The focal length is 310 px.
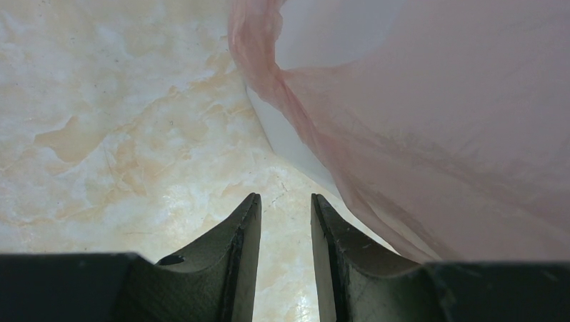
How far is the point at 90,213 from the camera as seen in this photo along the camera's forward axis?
230 mm

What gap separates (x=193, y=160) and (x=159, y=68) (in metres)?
0.076

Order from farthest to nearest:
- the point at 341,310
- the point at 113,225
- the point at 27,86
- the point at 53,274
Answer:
the point at 113,225
the point at 27,86
the point at 341,310
the point at 53,274

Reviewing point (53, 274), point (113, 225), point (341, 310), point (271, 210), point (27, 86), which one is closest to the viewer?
point (53, 274)

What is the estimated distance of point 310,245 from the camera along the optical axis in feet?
1.035

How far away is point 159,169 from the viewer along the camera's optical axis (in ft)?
0.805

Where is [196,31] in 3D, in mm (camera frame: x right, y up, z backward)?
(-69, 101, -240)

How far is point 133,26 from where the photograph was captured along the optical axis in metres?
0.222

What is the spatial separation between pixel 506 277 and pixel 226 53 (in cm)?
25.0

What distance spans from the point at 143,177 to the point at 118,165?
0.066 feet

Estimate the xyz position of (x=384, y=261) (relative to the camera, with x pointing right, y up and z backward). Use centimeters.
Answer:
(2.5, -2.5, -7.7)

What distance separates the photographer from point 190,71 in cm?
24.3

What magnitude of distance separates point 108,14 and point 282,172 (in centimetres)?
18.2

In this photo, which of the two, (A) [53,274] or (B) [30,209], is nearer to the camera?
(A) [53,274]

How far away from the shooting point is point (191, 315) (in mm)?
56

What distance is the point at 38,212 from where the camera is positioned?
217mm

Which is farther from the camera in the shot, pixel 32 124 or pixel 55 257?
pixel 32 124

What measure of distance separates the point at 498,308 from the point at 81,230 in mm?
267

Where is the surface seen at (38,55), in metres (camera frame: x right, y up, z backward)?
(-0.164, 0.070, -0.203)

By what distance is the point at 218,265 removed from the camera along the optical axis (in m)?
0.070

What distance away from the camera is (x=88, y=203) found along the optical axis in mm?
229

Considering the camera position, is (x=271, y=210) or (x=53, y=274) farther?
(x=271, y=210)

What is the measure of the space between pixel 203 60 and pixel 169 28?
3.3 centimetres
